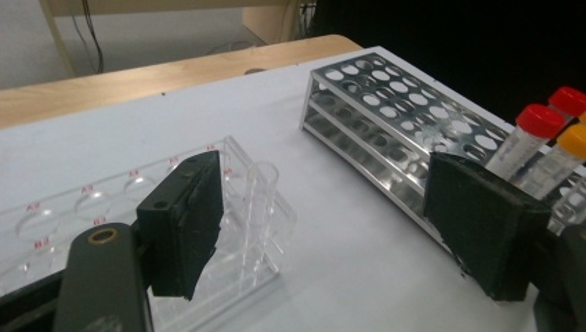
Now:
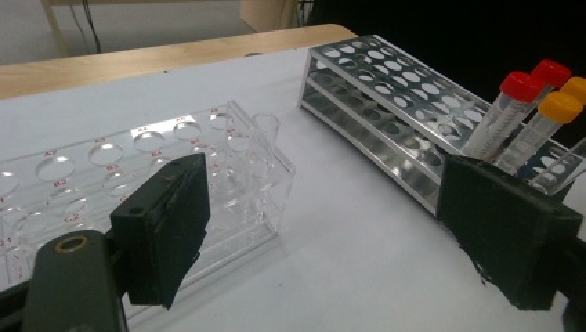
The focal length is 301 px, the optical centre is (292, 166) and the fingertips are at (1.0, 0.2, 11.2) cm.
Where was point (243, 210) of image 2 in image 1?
[245, 254]
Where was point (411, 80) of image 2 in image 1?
[418, 104]
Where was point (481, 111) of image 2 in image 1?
[493, 136]
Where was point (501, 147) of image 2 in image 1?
[516, 176]
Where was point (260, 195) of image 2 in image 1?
[261, 239]
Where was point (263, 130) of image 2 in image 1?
[262, 175]
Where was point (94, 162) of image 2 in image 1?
[81, 214]
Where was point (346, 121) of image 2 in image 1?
[348, 143]
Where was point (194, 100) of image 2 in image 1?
[191, 125]
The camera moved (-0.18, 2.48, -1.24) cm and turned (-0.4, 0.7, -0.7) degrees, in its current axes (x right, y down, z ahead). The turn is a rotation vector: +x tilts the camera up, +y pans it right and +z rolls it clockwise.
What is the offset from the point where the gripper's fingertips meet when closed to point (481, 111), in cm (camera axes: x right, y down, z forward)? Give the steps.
Same point in image 1: (493, 136)
Lens distortion: small
With the camera's turn undone = (493, 136) rotated by (0.4, -0.7, 0.7) degrees = (488, 137)
Disparity in y = 137 - 111 = 26 px
Pixels from centre = 137 - 166 = -29 px
Depth = (focal length * move down - pixels from centre * move ahead) / disparity = (301 * 2.48 - (-29) * (-1.24)) / 26 = (746.48 - 35.96) / 26 = 710.52 / 26 = 27.3 cm
Right of the camera: about 17.3 cm
Down from the camera: about -5.0 cm
Offset = (right, down, depth) - fingertips = (17.3, -5.0, 27.3) - (1.0, 0.2, 11.2) = (16.3, -5.2, 16.1) cm
Is that point where the fingertips would close? no
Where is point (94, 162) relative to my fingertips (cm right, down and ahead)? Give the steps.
Same point in image 1: (81, 214)
Lens distortion: small
With the camera's turn undone = (81, 214) rotated by (0.4, -0.7, 0.7) degrees = (75, 210)
Disparity in y = 210 - 162 = 48 px
Pixels from centre = 210 - 166 = 44 px
Depth = (focal length * move down - pixels from centre * move ahead) / disparity = (301 * 2.48 - 44 * (-1.24)) / 48 = (746.48 - (-54.56)) / 48 = 801.04 / 48 = 16.7 cm
Right of the camera = (x - centre x) * depth / focal length = (94 - 292) * 16.7 / 301 = -11.0 cm
Down from the camera = (y - centre y) * depth / focal length = (162 - 166) * 16.7 / 301 = -0.2 cm
Offset = (right, down, depth) - fingertips = (-11.0, -0.2, 16.7) - (1.0, 0.2, 11.2) = (-12.0, -0.4, 5.5) cm
Is that point where the fingertips would close? no
